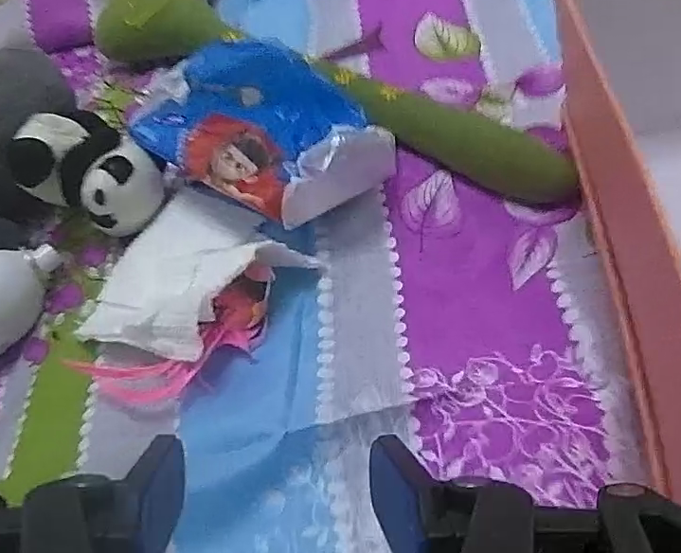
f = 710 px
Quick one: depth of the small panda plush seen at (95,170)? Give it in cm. The small panda plush seen at (95,170) sits about 39 centimetres away.
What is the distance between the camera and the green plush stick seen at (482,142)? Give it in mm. Depth: 368 millimetres.
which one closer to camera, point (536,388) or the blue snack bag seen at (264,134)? Going with point (536,388).
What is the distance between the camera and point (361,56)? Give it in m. Looks like 0.47 metres.
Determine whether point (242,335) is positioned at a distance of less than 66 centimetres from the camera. yes
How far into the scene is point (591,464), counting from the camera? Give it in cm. It's roughly 25 centimetres from the lens.
